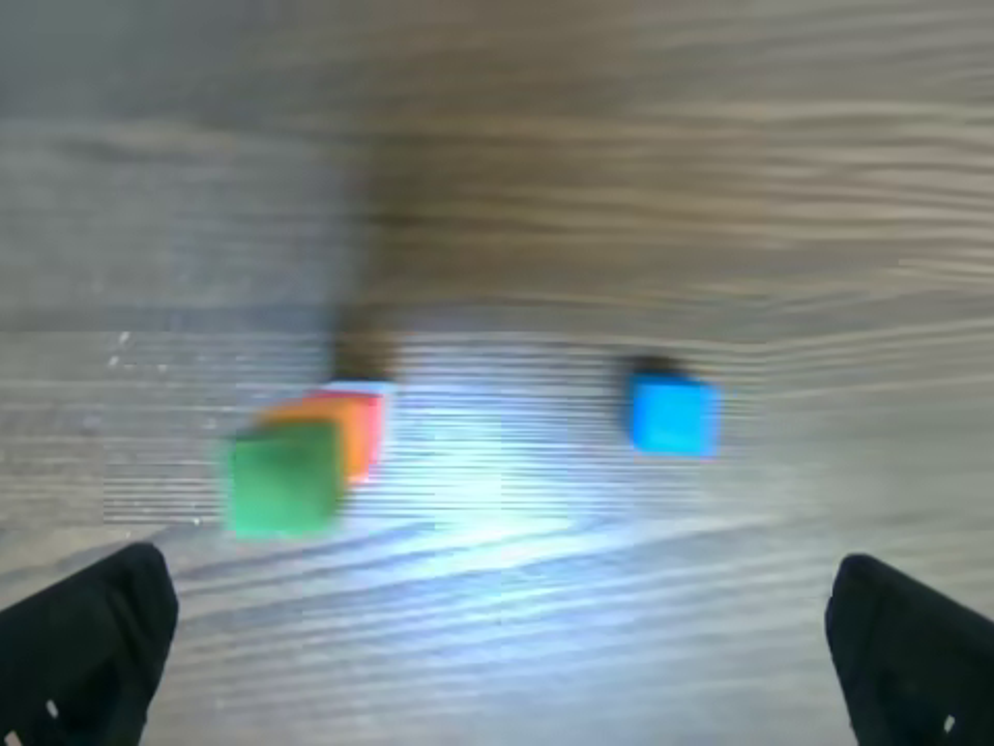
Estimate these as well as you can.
If this shot were printed on clear film and looked at from the back, would the blue cube near [674, 415] appear on the left or right of the green cube near [284, 481]? Left.
For the green cube near [284, 481] and the blue cube near [674, 415] to be equally far from the camera by moving only the green cube near [284, 481], should the green cube near [284, 481] go toward the camera or away from the camera? Away from the camera.
Moving from the green cube near [284, 481] to the blue cube near [674, 415], does the horizontal pixel coordinate increase? Yes.
